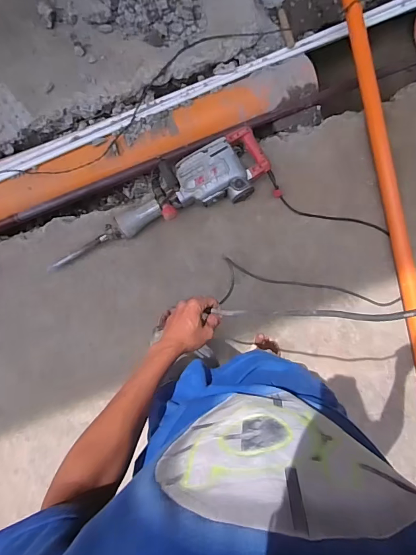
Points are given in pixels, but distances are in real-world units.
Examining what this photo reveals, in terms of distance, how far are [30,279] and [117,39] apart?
3.167 feet

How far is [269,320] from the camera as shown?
54.28 inches

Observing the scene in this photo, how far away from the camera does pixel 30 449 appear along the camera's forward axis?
1393 mm

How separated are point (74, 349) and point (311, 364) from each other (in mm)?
865

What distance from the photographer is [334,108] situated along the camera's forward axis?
148.9 cm

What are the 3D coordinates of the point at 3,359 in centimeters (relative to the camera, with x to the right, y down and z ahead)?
(-76.0, 30.6, 139.0)

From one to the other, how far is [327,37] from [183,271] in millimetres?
1049

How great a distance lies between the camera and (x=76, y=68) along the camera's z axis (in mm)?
1430

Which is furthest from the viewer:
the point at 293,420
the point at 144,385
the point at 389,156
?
the point at 389,156

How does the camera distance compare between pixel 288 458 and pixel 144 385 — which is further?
pixel 144 385

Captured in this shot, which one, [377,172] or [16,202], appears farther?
[16,202]

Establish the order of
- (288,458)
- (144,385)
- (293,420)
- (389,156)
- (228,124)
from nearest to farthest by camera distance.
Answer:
(288,458) < (293,420) < (144,385) < (389,156) < (228,124)

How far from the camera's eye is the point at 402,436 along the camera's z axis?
129.1 centimetres

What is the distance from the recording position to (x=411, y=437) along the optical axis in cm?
128.2

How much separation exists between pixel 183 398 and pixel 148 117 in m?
1.235

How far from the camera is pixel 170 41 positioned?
1.413 metres

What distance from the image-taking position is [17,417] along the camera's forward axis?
137.9 cm

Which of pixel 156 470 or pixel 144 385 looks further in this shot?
pixel 144 385

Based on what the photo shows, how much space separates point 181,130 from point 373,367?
1.146m

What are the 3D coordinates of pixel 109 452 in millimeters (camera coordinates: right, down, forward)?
(-116, 206, 441)

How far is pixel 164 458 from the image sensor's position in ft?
1.189

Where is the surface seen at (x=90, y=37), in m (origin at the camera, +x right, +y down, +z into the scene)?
(-0.443, -0.907, 1.412)

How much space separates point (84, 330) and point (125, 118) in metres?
0.844
